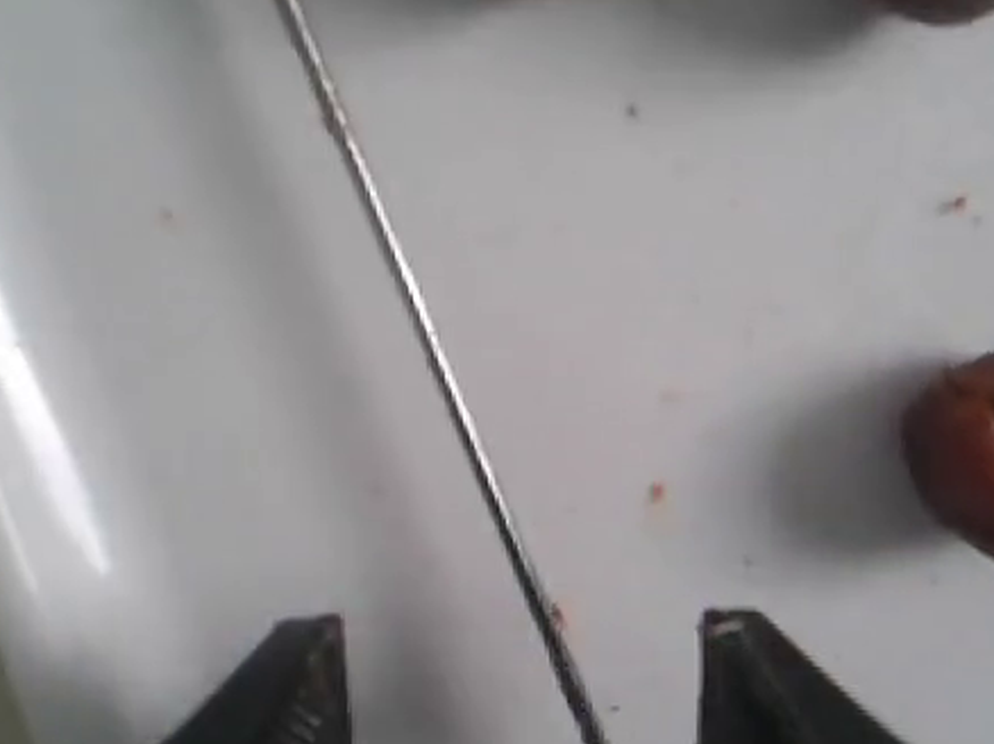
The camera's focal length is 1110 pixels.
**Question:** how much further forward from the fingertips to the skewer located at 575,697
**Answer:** roughly 2.5 centimetres

